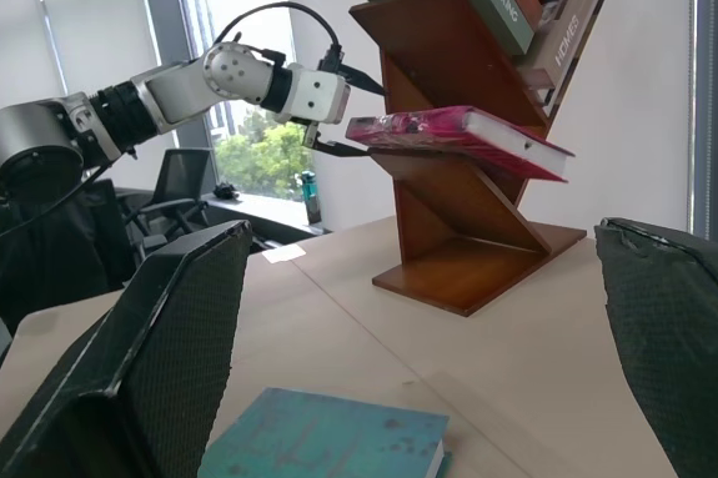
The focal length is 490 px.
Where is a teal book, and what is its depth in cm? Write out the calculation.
Position in the image: (295, 437)
Opposite edges: (221, 436), (442, 436)
Size in pixels = 442 - 221 = 221 px
Real size ≈ 16.4 cm
Depth = focal length * real size / size in pixels = 490 * 16.4 / 221 = 36.4 cm
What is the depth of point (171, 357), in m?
0.066
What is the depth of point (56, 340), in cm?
64.1
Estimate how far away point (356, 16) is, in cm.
58.3
